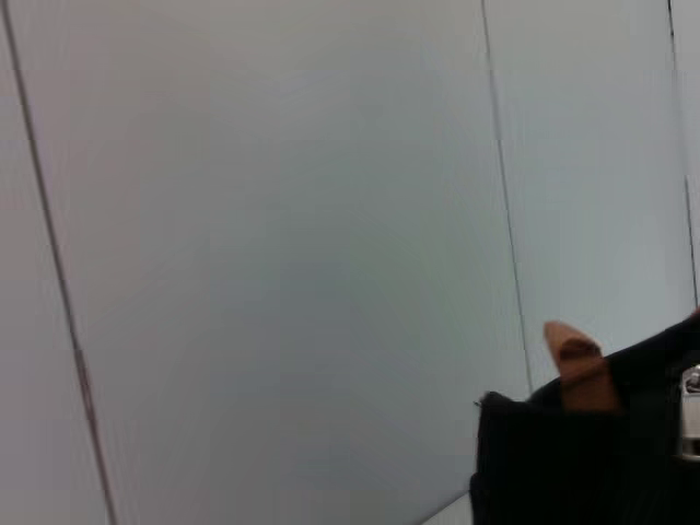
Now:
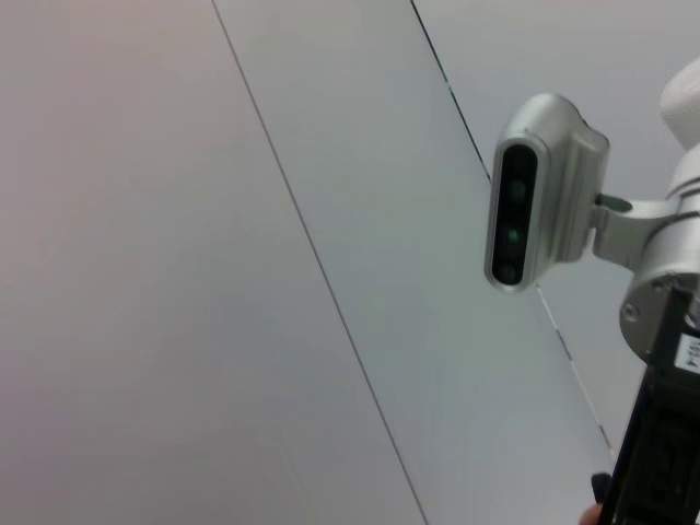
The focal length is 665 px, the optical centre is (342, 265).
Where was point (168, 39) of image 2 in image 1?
out of view
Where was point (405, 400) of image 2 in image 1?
[528, 192]
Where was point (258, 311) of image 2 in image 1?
[423, 64]
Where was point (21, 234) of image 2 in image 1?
out of view
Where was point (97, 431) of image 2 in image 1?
[278, 127]
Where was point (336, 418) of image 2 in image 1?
[467, 186]
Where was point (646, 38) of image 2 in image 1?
out of view
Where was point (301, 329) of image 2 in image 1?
[456, 95]
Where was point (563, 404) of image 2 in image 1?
[666, 245]
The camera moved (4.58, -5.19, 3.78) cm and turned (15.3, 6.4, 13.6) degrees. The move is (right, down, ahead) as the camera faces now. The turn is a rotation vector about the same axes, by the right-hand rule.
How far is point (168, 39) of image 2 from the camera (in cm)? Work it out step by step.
Match in image 1: out of view, so can't triangulate
Depth by eye ≈ 54.0 cm
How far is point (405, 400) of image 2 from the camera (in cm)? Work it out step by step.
Match in image 1: (528, 192)
Lens distortion: small
With the camera's turn undone = (528, 192) rotated by (-15.3, -6.4, -13.6) degrees = (449, 337)
Shift in y = 337 - 400 = -63 px
Pixels from centre = 337 - 265 = 72 px
Depth = (focal length * move down - pixels from centre * move ahead) / shift = (665 * (-5.19) - 72 * 3.78) / (-63) = (-3451.35 - 272.16) / (-63) = -3723.51 / (-63) = 59.1 cm
